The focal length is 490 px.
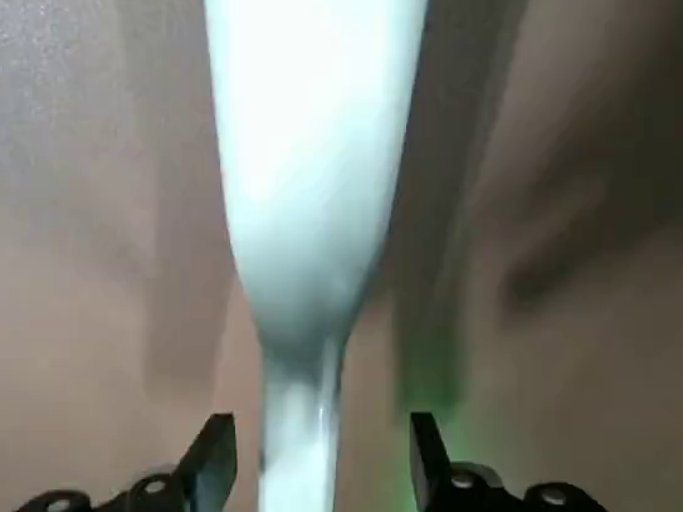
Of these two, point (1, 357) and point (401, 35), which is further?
point (1, 357)

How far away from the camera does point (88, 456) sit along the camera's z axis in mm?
266

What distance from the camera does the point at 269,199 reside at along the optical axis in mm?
101

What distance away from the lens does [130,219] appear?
17.4cm

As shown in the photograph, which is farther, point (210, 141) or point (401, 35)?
point (210, 141)

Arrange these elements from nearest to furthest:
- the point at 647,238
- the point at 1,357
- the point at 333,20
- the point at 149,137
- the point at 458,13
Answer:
the point at 333,20
the point at 458,13
the point at 149,137
the point at 647,238
the point at 1,357

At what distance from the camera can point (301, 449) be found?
0.134 metres

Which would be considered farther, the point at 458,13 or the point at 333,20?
the point at 458,13

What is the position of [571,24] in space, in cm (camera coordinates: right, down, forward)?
(6.4, -6.5, 13.4)

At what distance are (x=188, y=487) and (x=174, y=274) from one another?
0.096 metres

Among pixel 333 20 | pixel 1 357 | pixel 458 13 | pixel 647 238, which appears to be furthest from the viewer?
pixel 1 357

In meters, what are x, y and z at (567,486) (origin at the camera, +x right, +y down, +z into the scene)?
(0.046, 0.047, 0.098)

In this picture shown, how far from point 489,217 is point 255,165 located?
101mm

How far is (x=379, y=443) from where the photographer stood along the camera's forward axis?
25.6cm

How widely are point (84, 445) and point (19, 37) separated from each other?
0.208 m

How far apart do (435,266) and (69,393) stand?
18.3cm

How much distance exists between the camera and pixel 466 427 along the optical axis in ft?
0.811

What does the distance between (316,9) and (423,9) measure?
21mm

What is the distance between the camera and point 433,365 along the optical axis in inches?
8.63

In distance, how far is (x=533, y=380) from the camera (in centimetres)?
22.5

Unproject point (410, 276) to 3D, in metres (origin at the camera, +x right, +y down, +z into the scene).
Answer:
(0.027, 0.008, 0.189)

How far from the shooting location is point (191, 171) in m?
0.163
